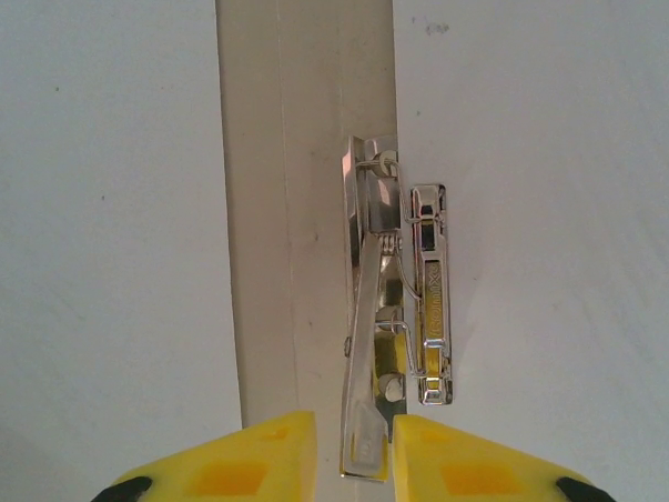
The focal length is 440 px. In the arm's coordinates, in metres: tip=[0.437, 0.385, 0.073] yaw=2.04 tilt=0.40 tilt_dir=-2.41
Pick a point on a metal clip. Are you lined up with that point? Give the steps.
Metal clip: at (392, 285)
Spot straight below the gripper: (372, 371)
Offset right in the image ~ 0.006 m
Offset up in the image ~ 0.027 m
Image right, in the arm's axes = (cos(yaw), sin(yaw)) = (cos(2.04), sin(2.04)) = (-0.452, 0.892)
Image up, in the arm's axes = (-sin(yaw), cos(yaw)) = (-0.892, -0.452)
Move = offset right * image right + offset up * image up = 0.006 * (-0.452, 0.892) + 0.027 * (-0.892, -0.452) = (-0.027, -0.007) m
Target = tip + move = (0.437, 0.385) + (-0.027, -0.007) = (0.410, 0.378) m
Distance to move = sqrt((-0.027)**2 + (-0.007)**2) = 0.028 m
Lined up (within 0.02 m)? 0.028 >= 0.02, so no
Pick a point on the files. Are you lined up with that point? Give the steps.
Files: at (110, 218)
Spot straight below the gripper: (372, 371)
Offset right in the image ~ -0.091 m
Offset up in the image ~ 0.051 m
Image right, in the arm's axes = (cos(yaw), sin(yaw)) = (cos(2.04), sin(2.04)) = (-0.452, 0.892)
Image up, in the arm's axes = (-sin(yaw), cos(yaw)) = (-0.892, -0.452)
Move = offset right * image right + offset up * image up = -0.091 * (-0.452, 0.892) + 0.051 * (-0.892, -0.452) = (-0.004, -0.104) m
Target = tip + move = (0.437, 0.385) + (-0.004, -0.104) = (0.433, 0.281) m
Distance to move = sqrt((-0.004)**2 + (-0.104)**2) = 0.104 m
Lined up (within 0.02 m)? 0.104 >= 0.02, so no
